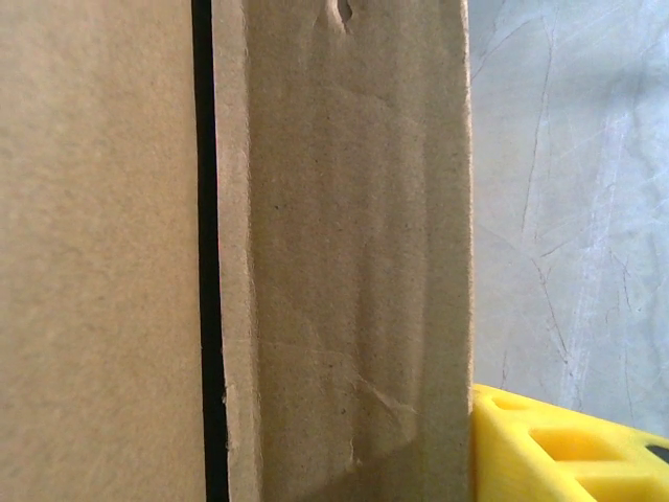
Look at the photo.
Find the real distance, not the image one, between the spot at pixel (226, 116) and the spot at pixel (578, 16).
23.1 centimetres
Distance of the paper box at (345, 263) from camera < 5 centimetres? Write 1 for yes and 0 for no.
0
